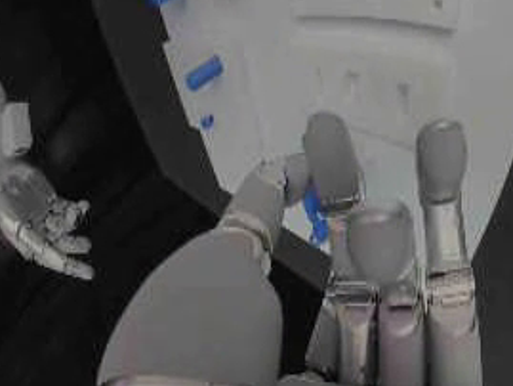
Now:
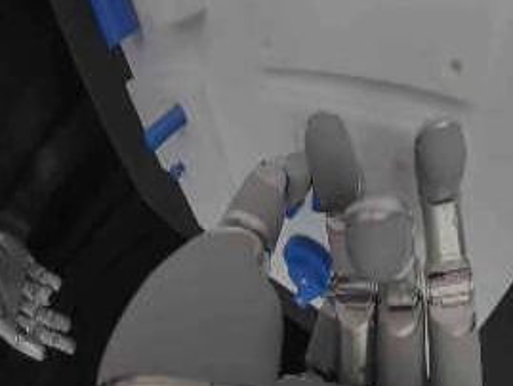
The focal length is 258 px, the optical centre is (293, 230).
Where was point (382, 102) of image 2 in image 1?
[387, 37]
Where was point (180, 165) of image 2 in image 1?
[210, 117]
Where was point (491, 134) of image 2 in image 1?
[470, 57]
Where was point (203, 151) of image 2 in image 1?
[235, 98]
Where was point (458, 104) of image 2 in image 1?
[444, 35]
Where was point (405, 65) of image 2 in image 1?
[403, 6]
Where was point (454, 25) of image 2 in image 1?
out of view
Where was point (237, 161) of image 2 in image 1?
[266, 104]
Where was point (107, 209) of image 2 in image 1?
[122, 189]
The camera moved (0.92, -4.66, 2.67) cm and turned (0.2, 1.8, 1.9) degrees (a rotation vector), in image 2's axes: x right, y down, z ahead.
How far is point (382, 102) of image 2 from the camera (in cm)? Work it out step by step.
Same point in image 1: (387, 37)
Lens distortion: too large to triangulate
Estimated depth ≈ 10.4 cm
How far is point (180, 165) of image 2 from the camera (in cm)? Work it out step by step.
Same point in image 1: (210, 117)
Lens distortion: too large to triangulate
Estimated depth ≈ 24.2 cm
